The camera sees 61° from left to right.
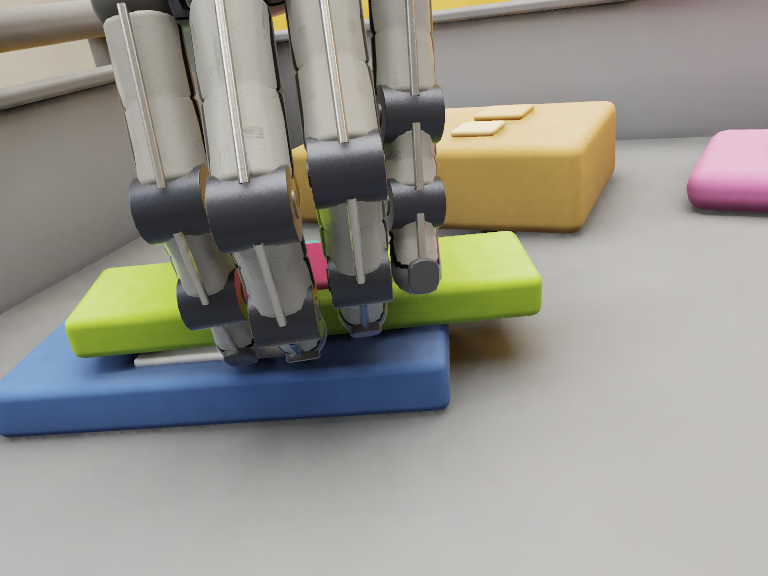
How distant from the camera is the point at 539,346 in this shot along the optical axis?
196mm

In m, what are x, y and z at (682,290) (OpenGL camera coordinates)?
(0.098, -0.001, -0.215)

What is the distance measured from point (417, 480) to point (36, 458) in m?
0.106

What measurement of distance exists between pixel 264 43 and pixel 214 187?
3.3 cm

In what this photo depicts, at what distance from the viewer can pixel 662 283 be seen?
22.1cm

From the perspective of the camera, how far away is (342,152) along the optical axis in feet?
0.430

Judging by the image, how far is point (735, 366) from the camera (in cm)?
17.3

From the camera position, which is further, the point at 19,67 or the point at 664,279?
the point at 19,67

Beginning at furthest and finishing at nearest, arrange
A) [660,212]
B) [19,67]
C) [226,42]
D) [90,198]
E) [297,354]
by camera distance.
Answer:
[19,67] → [90,198] → [660,212] → [297,354] → [226,42]

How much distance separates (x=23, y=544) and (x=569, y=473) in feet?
0.407

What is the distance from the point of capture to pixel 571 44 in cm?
38.2

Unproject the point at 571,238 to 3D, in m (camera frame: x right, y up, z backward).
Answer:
(0.077, 0.020, -0.267)

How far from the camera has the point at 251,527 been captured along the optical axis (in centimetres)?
14.4

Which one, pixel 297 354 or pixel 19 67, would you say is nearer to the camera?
pixel 297 354

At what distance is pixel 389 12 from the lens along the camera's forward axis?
0.146 metres

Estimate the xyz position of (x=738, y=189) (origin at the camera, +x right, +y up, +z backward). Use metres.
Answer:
(0.141, 0.039, -0.261)

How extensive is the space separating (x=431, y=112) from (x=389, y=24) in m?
0.022

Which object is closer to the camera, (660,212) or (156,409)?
(156,409)

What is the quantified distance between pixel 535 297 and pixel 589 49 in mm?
259

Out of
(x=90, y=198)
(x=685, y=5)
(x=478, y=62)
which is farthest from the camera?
(x=478, y=62)

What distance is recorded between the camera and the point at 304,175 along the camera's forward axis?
1.032 feet

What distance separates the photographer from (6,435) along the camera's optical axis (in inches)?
7.35

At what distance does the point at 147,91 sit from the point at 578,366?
13.0 cm
